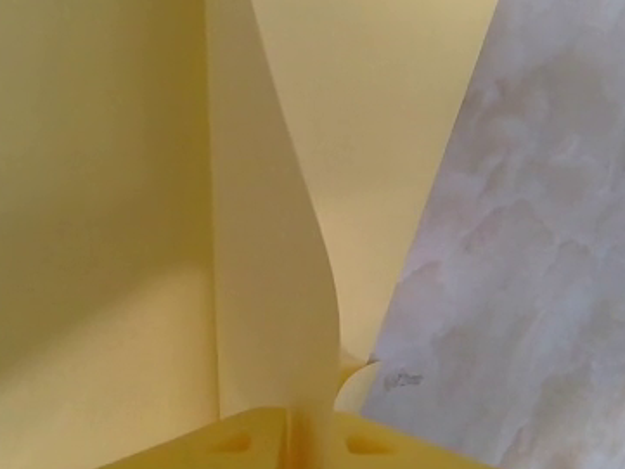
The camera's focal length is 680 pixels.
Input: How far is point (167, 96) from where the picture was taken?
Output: Approximately 103 mm.
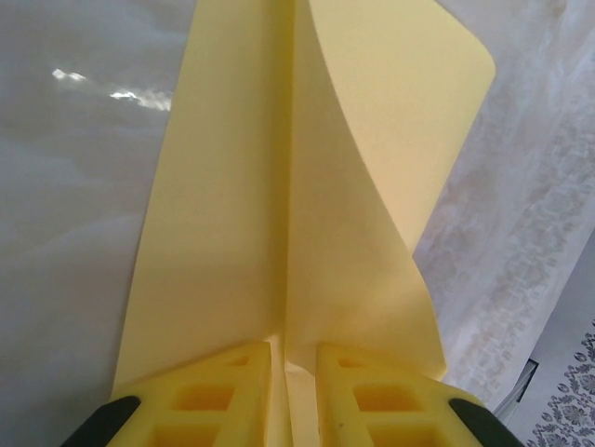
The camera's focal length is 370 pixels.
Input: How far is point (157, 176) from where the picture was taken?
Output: Approximately 61 mm.
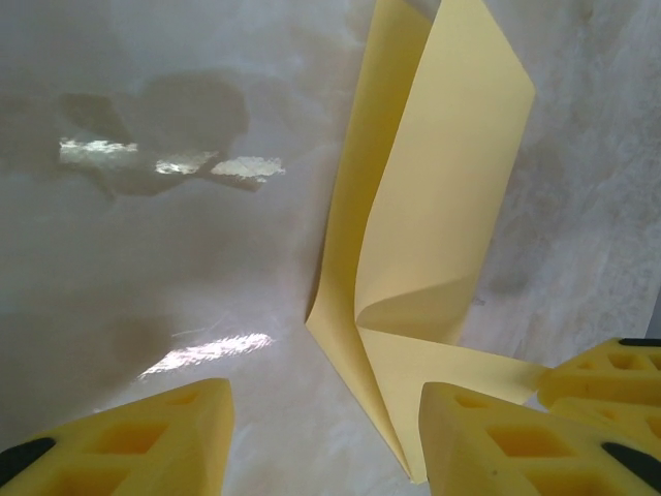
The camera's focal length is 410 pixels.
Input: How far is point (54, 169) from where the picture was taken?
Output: Approximately 79 mm.
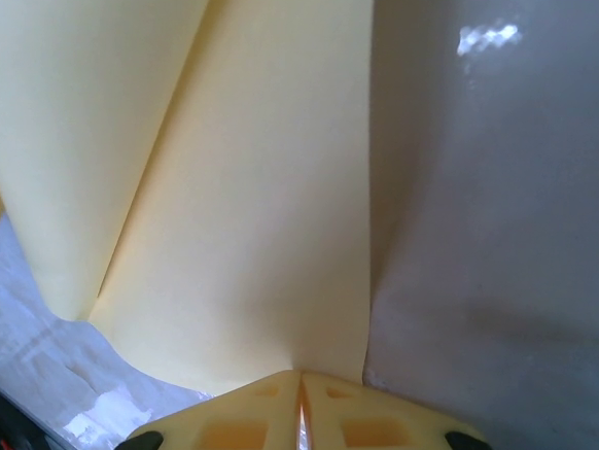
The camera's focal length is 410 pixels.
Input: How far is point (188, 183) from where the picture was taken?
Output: Approximately 79 mm.
